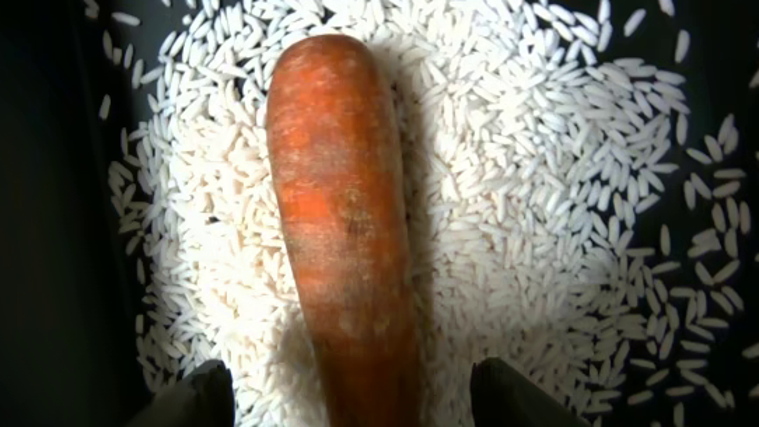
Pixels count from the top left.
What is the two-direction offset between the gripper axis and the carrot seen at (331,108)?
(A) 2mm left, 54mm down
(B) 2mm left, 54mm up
(B) 2mm left, 54mm up
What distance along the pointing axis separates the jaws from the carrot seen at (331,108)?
14mm
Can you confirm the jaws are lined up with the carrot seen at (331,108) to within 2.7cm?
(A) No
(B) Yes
(A) No
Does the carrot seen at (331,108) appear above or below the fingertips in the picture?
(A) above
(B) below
(A) above
